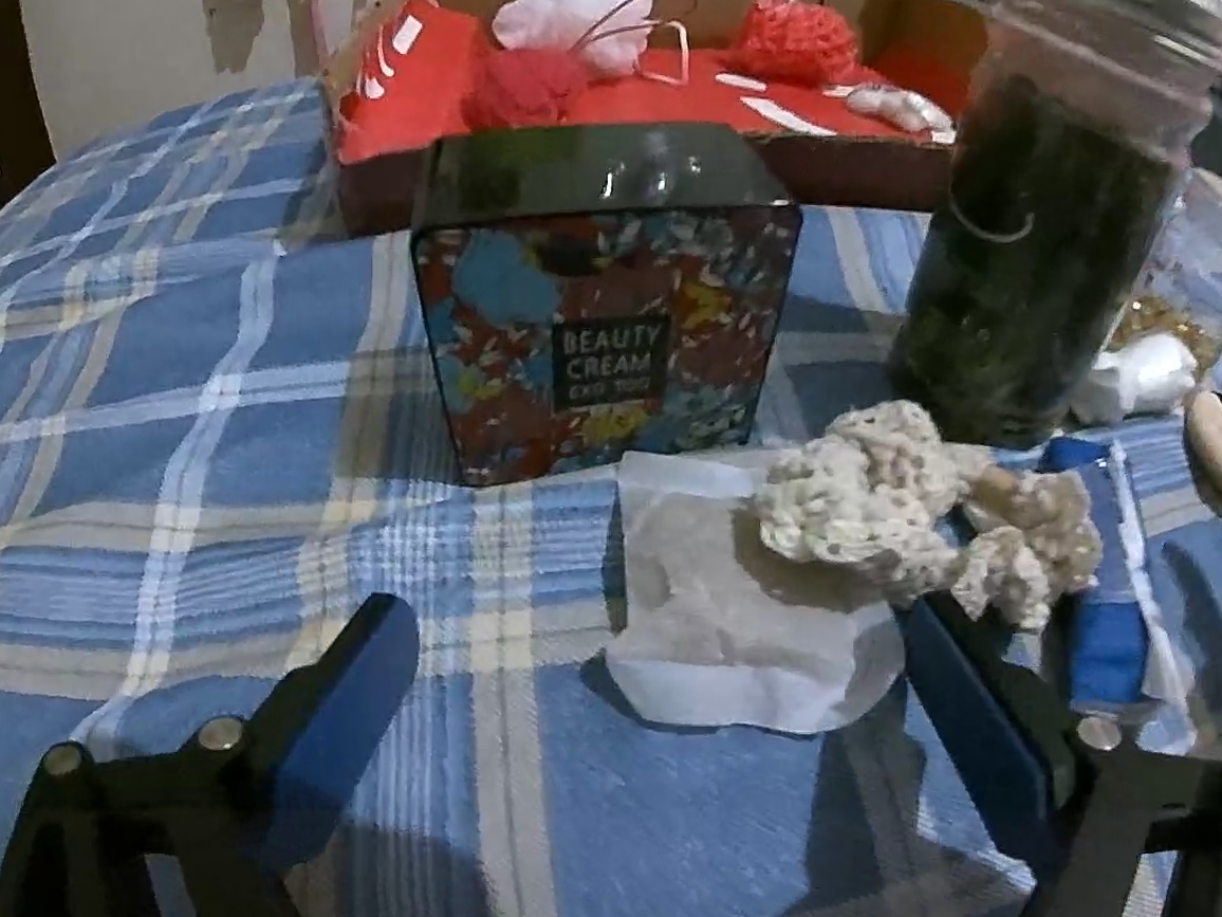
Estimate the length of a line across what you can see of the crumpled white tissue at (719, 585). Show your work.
Actual size ~ 5.0 cm
Opposite edges: (624, 579), (887, 597)
Size in pixels = sqrt((887 - 624)**2 + (597 - 579)**2) = 264 px
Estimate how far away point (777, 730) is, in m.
0.107
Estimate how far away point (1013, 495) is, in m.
0.126
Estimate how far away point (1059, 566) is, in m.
0.114
